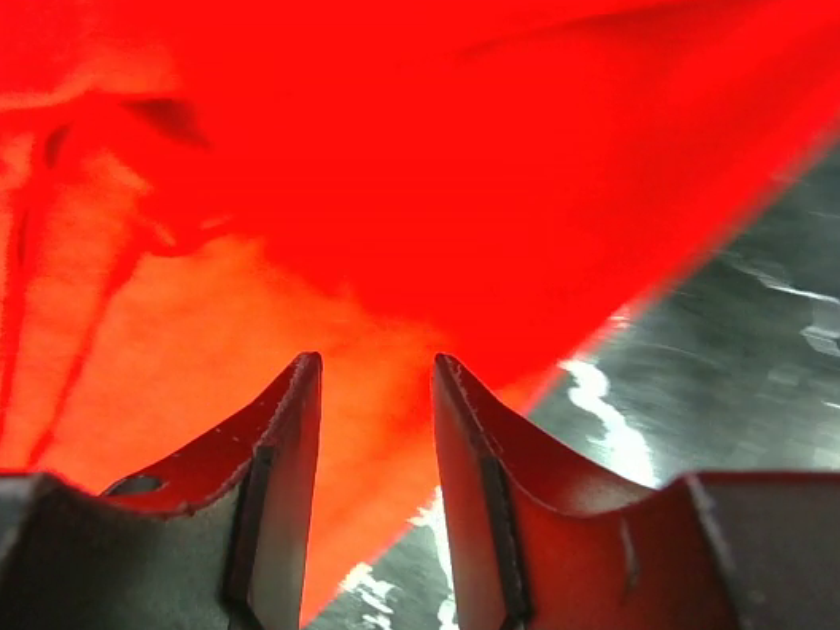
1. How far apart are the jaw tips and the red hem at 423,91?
About 65 millimeters straight-line.
